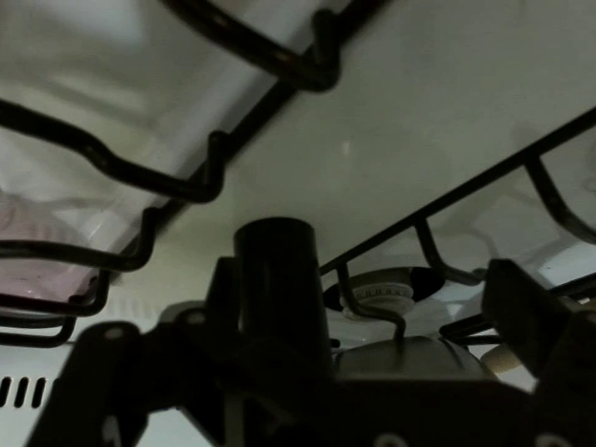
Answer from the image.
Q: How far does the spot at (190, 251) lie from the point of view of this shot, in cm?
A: approximately 22.9 centimetres
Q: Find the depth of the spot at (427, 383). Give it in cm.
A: approximately 9.6 centimetres
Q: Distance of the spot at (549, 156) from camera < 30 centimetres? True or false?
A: true
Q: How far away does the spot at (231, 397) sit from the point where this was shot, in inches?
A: approximately 3.7 inches
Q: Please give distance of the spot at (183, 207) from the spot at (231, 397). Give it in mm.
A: approximately 113 millimetres
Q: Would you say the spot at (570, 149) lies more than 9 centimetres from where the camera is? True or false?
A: true
